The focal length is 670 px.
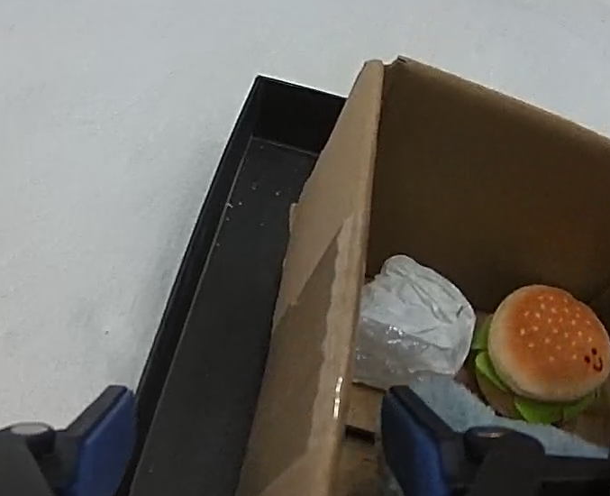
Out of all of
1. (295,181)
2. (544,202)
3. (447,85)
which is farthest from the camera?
(295,181)

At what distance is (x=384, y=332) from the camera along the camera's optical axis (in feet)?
0.672

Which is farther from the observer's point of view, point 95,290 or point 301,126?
point 301,126

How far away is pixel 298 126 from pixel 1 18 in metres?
0.190

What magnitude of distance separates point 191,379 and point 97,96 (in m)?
0.165

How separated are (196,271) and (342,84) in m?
0.176

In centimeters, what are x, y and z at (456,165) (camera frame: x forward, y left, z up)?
(21.6, -5.0, 2.7)

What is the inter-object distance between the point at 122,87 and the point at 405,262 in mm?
179

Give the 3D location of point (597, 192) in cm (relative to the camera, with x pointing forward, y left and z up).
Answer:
(21.4, -10.1, 1.9)

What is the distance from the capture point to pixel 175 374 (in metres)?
0.217

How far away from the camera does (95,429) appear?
0.366 ft

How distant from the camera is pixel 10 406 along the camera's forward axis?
0.200 meters

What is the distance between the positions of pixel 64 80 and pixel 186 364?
17.5 centimetres

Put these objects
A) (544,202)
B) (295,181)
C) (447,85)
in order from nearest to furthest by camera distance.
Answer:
(447,85), (544,202), (295,181)

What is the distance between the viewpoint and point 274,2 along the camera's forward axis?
1.359ft

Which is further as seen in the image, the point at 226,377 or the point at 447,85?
the point at 226,377

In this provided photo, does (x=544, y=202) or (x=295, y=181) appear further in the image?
(x=295, y=181)

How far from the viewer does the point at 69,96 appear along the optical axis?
0.308 meters

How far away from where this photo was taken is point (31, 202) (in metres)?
0.258

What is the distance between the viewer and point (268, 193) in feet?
0.934

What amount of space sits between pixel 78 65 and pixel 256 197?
129mm

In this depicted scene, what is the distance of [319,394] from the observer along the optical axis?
0.396 ft

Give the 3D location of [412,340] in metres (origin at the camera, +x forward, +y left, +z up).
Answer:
(0.204, -0.033, -0.028)
